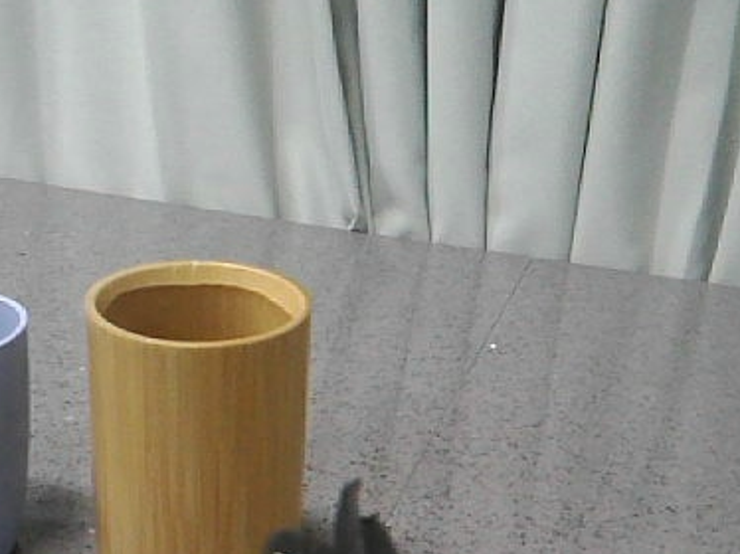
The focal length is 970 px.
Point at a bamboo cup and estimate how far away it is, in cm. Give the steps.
Location: (165, 521)
Opposite edges: (93, 459), (303, 459)
Apparent size = 303 - 93 = 210 px
Physical size ≈ 7.6 cm
Depth = focal length * physical size / apparent size = 970 * 7.6 / 210 = 35.1 cm
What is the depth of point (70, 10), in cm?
90.5
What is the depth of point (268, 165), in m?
0.89
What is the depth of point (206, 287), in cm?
38.8
